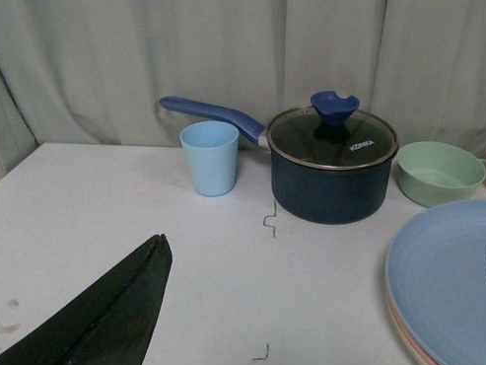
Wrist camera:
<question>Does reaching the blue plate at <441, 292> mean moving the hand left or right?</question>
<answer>right</answer>
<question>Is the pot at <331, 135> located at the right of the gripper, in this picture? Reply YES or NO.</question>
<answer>YES</answer>
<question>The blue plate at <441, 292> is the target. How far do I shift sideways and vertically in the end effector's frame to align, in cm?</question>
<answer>14.8 cm right; 24.9 cm down</answer>
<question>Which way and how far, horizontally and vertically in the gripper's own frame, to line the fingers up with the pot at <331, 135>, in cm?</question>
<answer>4.9 cm right; 16.0 cm down</answer>
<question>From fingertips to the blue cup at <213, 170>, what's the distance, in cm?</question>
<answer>42.1 cm</answer>
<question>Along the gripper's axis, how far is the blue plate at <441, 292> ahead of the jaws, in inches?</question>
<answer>7.7 in</answer>
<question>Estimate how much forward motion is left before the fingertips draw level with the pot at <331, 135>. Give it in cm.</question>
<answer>37.0 cm</answer>
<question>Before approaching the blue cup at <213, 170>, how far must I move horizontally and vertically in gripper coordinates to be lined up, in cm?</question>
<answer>10.3 cm left; 20.2 cm down</answer>
